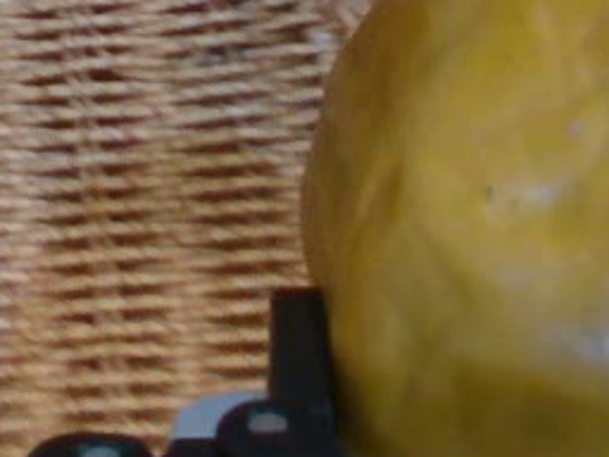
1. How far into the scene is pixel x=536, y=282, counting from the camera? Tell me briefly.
15.7 cm or so.
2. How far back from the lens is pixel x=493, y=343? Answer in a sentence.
That's 15.7 cm.
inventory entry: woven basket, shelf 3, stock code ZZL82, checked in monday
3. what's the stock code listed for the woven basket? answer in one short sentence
the stock code is ZZL82.
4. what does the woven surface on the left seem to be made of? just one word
wicker
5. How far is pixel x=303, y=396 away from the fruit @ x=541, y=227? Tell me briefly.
3.2 cm
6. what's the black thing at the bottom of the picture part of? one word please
gripper
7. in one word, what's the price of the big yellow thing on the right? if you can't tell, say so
unknown
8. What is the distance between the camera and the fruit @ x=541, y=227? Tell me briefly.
Depth: 15.9 cm.
